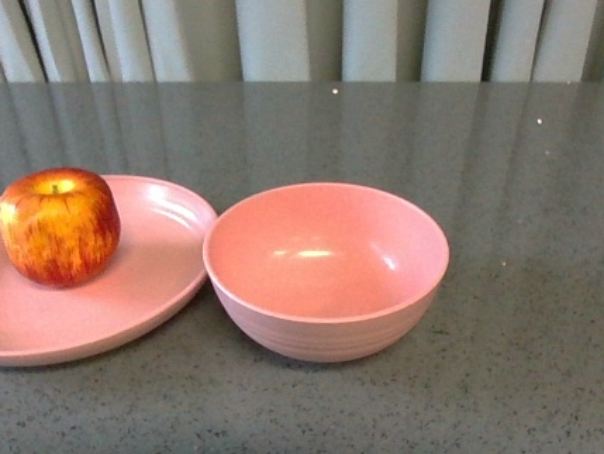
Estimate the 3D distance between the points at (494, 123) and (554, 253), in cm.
25.8
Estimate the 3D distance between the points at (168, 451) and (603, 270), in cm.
30.7
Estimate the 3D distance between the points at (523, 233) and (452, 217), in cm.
5.3
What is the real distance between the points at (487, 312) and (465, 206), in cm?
13.1
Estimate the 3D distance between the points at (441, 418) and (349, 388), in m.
0.049
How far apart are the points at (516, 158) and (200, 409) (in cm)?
40.3
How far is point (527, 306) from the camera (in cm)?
34.6
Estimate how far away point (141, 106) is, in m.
0.662
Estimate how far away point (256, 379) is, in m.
0.294
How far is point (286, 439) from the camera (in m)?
0.264
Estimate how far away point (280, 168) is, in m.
0.510
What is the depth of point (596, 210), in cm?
44.0
